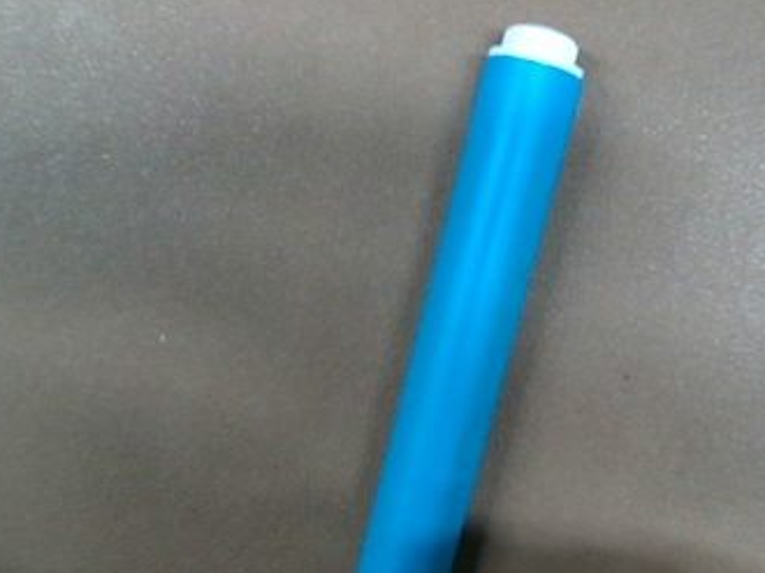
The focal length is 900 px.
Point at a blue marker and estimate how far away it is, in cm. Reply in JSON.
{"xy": [522, 126], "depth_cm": 13.3}
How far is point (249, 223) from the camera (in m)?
0.151
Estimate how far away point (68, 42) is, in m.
0.152
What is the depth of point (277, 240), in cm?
15.1
